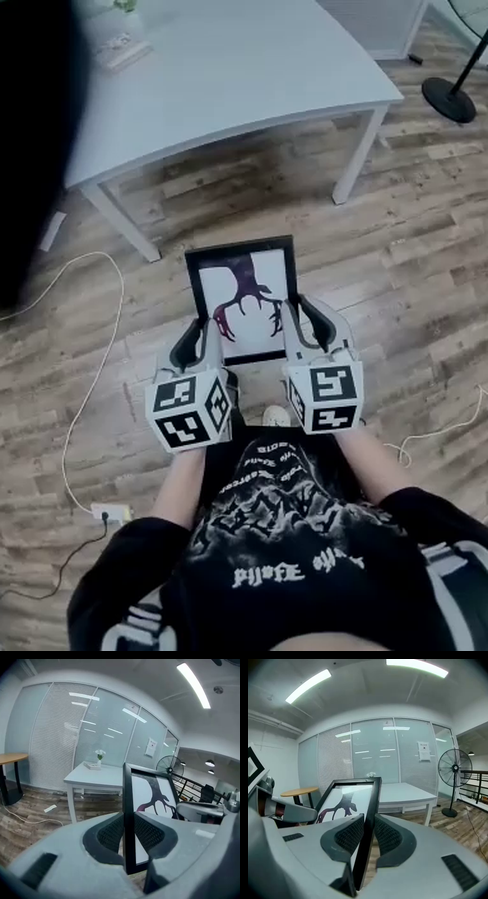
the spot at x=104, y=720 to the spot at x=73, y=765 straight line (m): 1.11
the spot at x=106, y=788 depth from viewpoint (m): 0.64
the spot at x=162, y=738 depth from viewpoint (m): 1.79
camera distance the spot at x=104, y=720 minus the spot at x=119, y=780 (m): 0.40
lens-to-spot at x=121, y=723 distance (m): 1.31
